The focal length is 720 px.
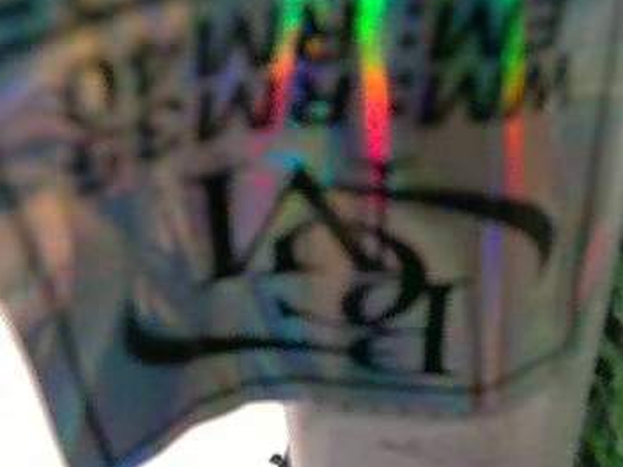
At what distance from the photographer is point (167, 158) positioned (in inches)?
2.41

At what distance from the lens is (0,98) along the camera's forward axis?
0.183 feet

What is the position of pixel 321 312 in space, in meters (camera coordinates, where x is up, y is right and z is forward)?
(-0.007, 0.001, 0.067)

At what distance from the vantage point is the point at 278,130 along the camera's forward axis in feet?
0.20

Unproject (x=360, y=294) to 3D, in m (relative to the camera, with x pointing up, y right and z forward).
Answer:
(-0.005, 0.004, 0.066)

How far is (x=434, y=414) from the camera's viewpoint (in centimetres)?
6.9

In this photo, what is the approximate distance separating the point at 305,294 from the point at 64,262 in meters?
0.02

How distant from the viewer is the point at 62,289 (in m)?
0.06

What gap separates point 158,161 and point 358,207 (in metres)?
0.02

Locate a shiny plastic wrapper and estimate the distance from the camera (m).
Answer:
[376, 174], 0.061 m

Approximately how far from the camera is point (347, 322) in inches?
2.63

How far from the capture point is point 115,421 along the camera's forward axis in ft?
0.23

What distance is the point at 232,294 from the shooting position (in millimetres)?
68

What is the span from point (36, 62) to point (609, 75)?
1.83 inches
